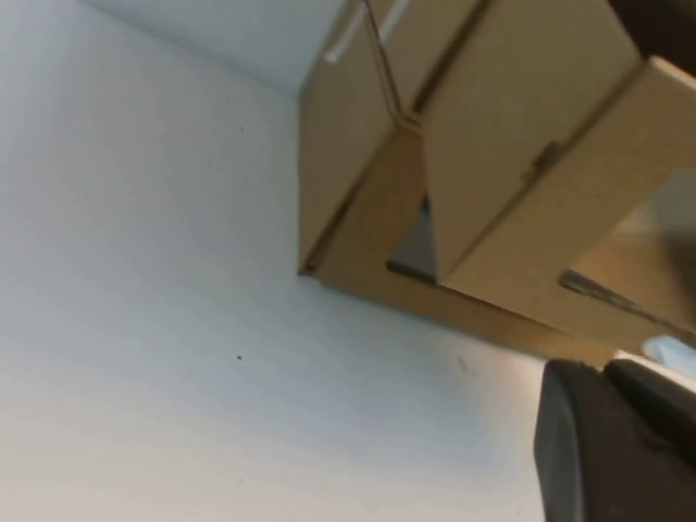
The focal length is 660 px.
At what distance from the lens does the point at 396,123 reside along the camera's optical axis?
372mm

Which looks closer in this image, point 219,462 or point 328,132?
point 219,462

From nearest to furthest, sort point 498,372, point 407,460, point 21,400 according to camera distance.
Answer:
point 21,400
point 407,460
point 498,372

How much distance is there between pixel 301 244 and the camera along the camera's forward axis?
1.544ft

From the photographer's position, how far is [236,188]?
0.507 metres

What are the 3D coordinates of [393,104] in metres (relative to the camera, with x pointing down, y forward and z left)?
(-0.095, 0.380, -0.030)

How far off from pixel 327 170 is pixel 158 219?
4.72 inches

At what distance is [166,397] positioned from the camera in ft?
1.129

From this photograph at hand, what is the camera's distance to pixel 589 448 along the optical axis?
0.087 m

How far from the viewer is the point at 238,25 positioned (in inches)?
24.38

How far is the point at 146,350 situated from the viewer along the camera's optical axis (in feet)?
1.177

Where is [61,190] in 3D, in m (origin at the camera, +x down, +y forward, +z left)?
(-0.050, 0.418, 0.176)

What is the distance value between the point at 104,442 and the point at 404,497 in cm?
16.1

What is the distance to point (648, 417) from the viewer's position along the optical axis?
0.314 ft

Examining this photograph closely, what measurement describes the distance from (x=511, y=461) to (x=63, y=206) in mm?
323

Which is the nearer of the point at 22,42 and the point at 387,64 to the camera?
the point at 387,64

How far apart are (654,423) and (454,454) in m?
0.324

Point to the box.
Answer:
(512, 162)
